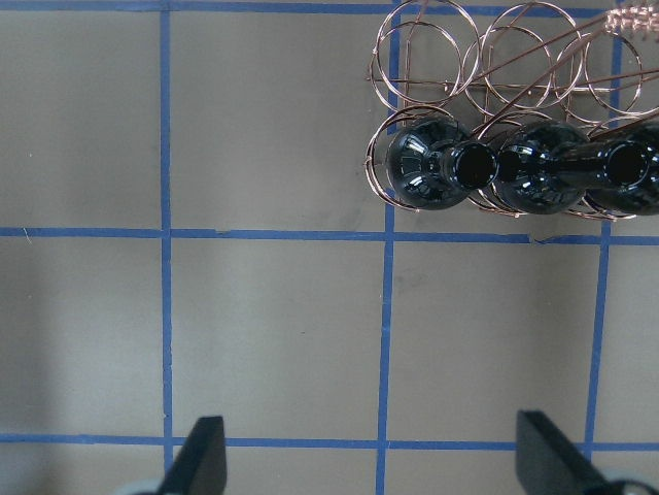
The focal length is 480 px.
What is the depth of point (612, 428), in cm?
53.9
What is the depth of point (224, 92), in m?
0.499
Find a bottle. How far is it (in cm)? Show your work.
Position in the image: (432, 164)
Edges: (419, 122), (459, 201)
Size in the image = sqrt((459 - 419)**2 + (201 - 122)**2) = 89 px
True size ~ 6.5 cm
Depth = focal length * true size / size in the image = 480 * 6.5 / 89 = 35.1 cm
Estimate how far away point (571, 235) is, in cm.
51.6
